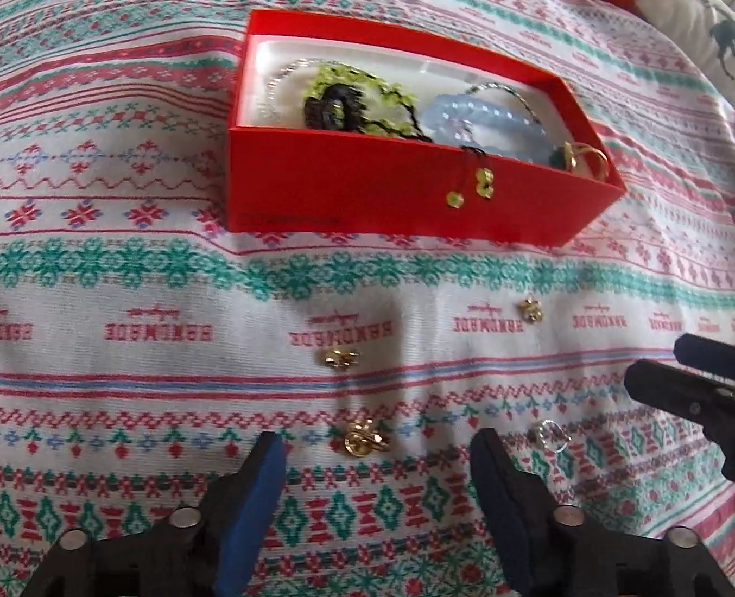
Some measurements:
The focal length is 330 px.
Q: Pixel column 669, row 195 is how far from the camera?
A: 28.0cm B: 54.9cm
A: A
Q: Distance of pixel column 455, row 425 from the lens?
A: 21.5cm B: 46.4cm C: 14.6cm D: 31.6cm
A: C
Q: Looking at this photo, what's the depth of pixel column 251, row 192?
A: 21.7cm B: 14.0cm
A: B
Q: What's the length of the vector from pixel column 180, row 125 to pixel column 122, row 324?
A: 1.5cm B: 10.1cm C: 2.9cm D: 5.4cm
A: B
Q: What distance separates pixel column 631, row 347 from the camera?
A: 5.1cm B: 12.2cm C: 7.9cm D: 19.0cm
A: D
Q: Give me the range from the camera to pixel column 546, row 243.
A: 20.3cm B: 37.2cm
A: A
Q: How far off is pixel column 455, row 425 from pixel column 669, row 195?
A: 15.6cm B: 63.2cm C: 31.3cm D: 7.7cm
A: C
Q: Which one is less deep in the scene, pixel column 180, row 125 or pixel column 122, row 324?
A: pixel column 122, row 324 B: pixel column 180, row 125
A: A
